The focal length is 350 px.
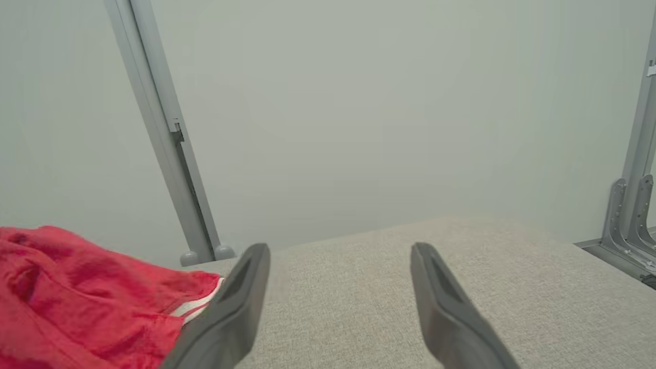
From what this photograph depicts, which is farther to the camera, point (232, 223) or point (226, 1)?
point (232, 223)

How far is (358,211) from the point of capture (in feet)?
2.44

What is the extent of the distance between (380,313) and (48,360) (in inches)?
8.67

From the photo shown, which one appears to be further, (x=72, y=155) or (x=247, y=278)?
(x=72, y=155)

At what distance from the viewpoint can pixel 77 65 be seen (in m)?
0.60

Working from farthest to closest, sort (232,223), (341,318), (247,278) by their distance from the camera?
1. (232,223)
2. (341,318)
3. (247,278)

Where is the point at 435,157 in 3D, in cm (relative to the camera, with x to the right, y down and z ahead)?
(22.4, -5.4, 73.5)

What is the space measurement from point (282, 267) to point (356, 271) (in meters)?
0.08

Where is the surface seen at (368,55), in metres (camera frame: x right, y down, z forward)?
(0.073, -0.232, 0.661)

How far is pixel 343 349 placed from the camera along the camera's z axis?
0.812ft

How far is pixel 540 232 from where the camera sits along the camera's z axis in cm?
38.7

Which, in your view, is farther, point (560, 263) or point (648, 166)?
point (648, 166)

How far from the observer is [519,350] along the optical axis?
22.9cm

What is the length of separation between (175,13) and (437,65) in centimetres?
46.6

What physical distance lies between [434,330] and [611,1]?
89.3cm

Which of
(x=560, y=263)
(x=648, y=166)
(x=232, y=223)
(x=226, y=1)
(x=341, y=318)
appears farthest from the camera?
(x=648, y=166)

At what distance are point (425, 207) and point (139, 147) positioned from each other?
579 mm

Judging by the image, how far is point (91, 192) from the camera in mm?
658

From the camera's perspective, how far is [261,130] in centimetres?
67.2

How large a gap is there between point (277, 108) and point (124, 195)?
333mm

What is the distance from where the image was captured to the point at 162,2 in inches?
23.47

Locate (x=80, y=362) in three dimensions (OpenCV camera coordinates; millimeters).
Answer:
(-132, 95, 177)

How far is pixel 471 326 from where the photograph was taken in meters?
0.07
